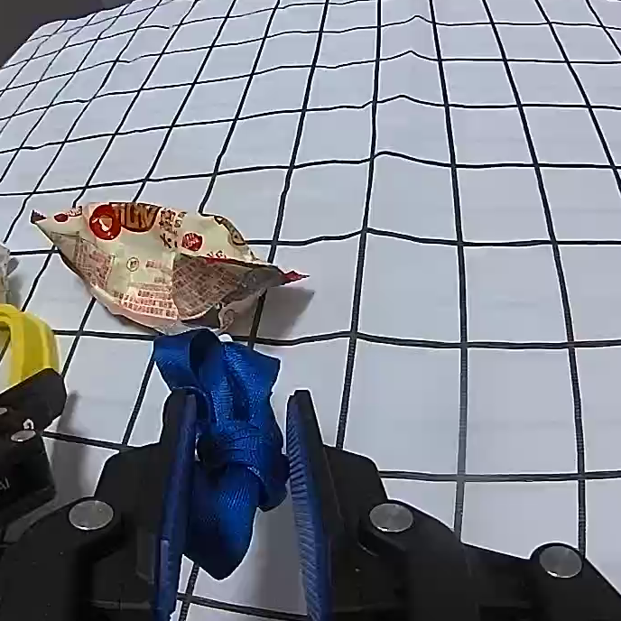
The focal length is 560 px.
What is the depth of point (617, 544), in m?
0.121
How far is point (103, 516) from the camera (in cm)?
7.6
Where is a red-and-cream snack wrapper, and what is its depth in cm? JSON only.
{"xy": [162, 268], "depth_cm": 20.1}
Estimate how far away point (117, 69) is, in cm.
38.0
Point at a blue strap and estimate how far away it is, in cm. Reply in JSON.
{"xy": [242, 472], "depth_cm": 11.5}
